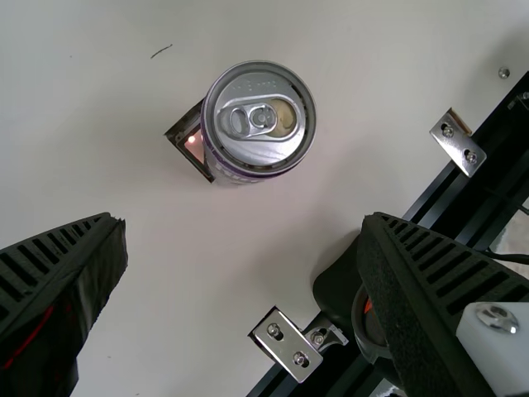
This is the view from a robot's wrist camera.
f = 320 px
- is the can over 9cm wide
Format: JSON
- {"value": false}
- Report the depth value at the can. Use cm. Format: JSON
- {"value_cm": 15.3}
